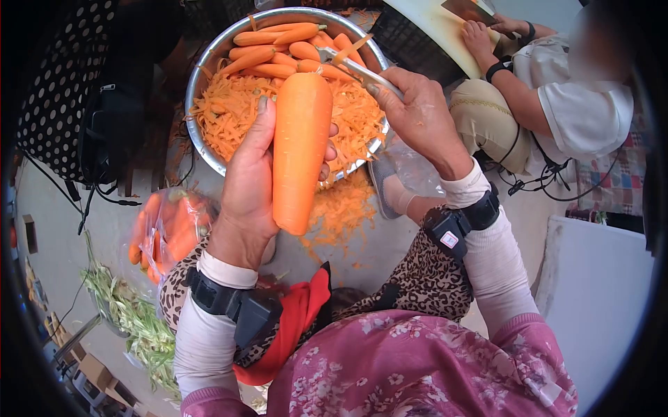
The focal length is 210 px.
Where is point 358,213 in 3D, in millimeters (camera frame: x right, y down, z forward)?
(75, 34, 677)

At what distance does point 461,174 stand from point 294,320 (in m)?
0.32

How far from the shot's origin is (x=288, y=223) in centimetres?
16.9

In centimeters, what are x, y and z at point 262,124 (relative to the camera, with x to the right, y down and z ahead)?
(-5.7, -6.2, 15.2)

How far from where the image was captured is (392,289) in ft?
1.36

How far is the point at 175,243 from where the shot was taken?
0.39 m

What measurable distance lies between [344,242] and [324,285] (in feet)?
0.92

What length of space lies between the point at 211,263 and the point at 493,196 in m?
0.29

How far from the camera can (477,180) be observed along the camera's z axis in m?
0.18

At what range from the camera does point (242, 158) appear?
146mm

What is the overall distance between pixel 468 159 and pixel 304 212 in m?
0.17

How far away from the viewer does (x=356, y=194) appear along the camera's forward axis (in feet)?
2.16

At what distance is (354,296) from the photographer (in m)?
0.63

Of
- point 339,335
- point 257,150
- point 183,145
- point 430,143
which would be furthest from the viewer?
point 183,145

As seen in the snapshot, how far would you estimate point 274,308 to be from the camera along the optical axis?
16.4 cm

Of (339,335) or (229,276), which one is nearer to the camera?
(229,276)

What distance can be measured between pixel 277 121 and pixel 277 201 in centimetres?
6.5

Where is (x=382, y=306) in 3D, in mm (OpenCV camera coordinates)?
(95, 206, 385)

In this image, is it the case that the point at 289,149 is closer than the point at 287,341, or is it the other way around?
the point at 289,149

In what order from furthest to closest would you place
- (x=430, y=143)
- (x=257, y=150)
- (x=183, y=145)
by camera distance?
1. (x=183, y=145)
2. (x=430, y=143)
3. (x=257, y=150)

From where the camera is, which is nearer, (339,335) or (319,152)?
(319,152)

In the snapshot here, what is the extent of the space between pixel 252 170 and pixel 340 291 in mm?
595

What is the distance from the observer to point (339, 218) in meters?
0.66
